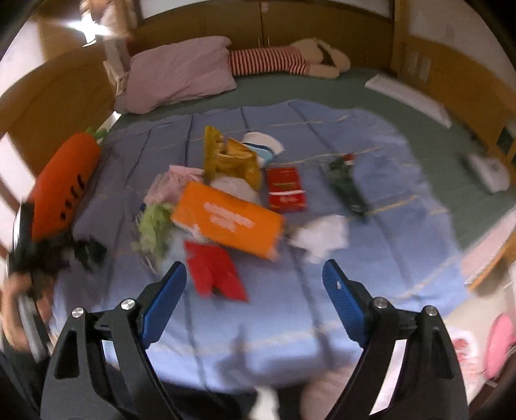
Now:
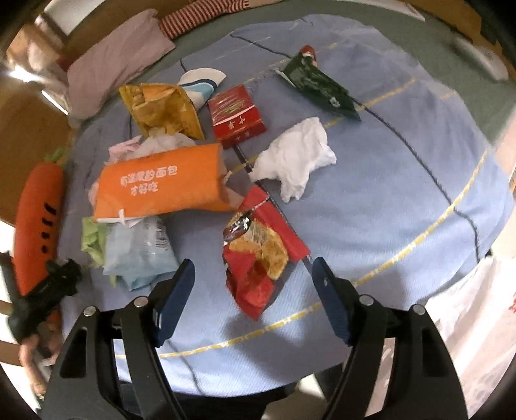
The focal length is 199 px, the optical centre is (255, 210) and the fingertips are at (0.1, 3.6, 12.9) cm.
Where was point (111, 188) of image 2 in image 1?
[194, 204]
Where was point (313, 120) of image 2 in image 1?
[337, 217]
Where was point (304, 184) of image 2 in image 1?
[321, 256]
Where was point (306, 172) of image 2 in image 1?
[325, 250]
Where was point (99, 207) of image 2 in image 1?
[179, 212]
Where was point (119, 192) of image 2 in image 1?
[200, 212]
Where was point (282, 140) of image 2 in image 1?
[315, 225]
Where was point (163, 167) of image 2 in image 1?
[242, 217]
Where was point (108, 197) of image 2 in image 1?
[189, 209]
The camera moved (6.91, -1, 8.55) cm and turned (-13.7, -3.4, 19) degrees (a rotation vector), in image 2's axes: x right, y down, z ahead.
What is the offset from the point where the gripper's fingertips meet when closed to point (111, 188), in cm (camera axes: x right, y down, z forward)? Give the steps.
Match in image 1: (194, 204)
Lens distortion: too large to triangulate
Depth by eye: about 15.6 cm
Right of the camera: about -14.0 cm
Down from the camera: about -2.1 cm
From the fingertips = (right, down, depth) - fingertips = (-14.0, -2.1, 15.6) - (0.1, 3.6, 12.9) = (-14.1, -5.7, 2.7) cm
Between the fingers? no
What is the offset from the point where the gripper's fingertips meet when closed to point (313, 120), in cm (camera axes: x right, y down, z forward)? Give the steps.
Match in image 1: (337, 217)
Lens distortion: too large to triangulate
Depth by eye: about 17.3 cm
Right of the camera: about 5.6 cm
Down from the camera: about -8.7 cm
From the fingertips = (right, down, depth) - fingertips = (5.6, -8.7, 17.3) - (0.1, 3.6, 12.9) = (5.5, -12.3, 4.4) cm
Between the fingers? no
